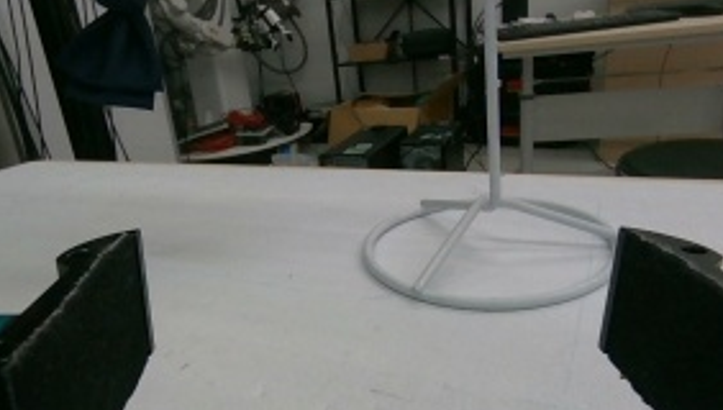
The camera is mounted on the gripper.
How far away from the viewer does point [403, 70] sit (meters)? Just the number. 3.276
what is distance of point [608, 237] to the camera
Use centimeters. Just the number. 31.0
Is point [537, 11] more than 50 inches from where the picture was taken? yes
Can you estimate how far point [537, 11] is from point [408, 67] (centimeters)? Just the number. 71.4
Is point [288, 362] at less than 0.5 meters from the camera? yes
